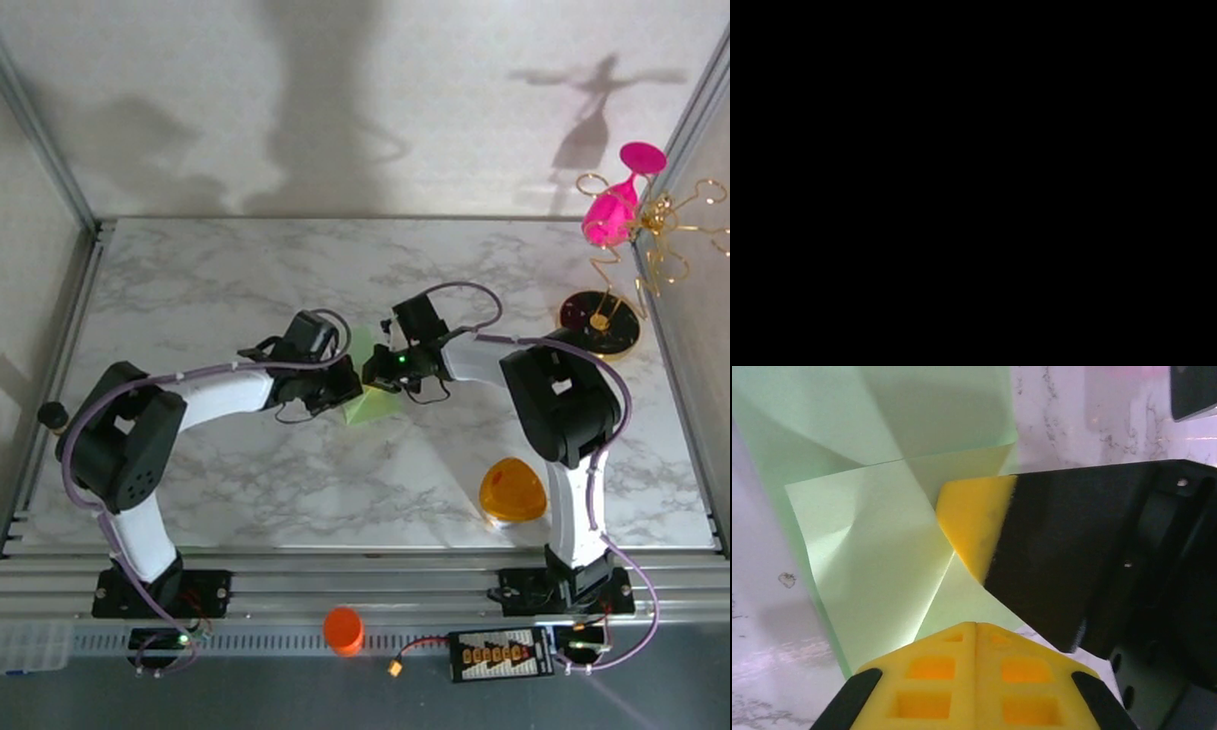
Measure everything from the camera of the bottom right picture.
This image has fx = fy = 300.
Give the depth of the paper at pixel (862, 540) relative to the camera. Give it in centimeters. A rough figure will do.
10
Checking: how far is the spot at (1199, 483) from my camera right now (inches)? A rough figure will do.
3
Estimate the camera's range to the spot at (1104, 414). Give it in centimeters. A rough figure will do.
17
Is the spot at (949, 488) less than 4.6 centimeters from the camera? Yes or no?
no
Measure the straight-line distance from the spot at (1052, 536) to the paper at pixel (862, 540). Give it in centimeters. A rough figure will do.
6
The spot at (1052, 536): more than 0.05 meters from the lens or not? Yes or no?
yes
